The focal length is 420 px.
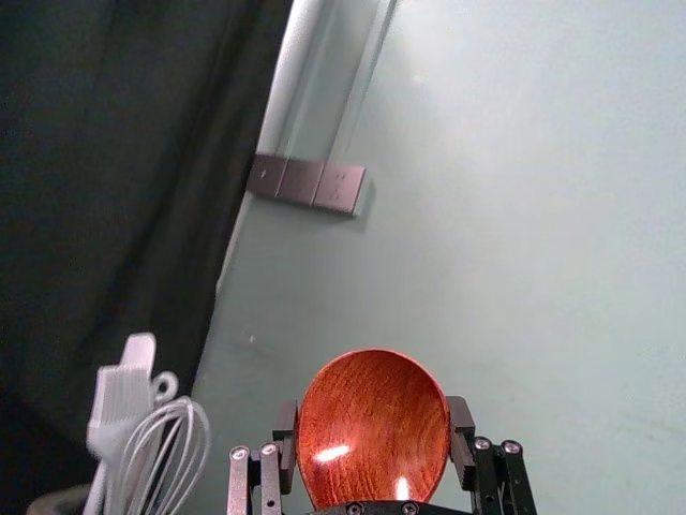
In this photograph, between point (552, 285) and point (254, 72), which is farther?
point (254, 72)

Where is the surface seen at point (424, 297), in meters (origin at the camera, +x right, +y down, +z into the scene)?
(0.144, 0.068, 0.733)

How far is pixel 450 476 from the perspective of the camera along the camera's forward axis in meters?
0.667

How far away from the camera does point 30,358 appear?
717 mm

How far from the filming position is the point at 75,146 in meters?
0.689

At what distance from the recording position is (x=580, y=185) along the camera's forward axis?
2.172 feet

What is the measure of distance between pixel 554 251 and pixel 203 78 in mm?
710

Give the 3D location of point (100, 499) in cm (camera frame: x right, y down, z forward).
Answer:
(-14.7, 14.7, 25.4)

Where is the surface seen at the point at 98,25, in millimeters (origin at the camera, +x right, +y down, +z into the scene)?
(-395, -378, 677)

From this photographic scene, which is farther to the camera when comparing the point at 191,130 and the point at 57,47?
the point at 191,130

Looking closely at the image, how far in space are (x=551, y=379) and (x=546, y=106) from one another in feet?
1.455

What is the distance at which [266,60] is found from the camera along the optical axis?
0.899 m

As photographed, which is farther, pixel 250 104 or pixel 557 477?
pixel 250 104

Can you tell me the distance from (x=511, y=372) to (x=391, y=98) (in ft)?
1.796

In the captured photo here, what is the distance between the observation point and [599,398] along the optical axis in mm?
602

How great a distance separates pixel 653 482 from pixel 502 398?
8.20 inches

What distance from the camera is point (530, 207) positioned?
688mm

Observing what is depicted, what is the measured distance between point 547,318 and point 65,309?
0.809 metres

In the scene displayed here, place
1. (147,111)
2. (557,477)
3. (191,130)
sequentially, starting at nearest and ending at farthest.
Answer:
(557,477), (147,111), (191,130)

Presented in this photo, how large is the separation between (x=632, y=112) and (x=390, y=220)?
1.367ft

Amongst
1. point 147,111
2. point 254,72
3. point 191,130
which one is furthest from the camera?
point 254,72

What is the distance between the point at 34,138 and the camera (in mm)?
648

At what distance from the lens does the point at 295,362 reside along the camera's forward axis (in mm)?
814
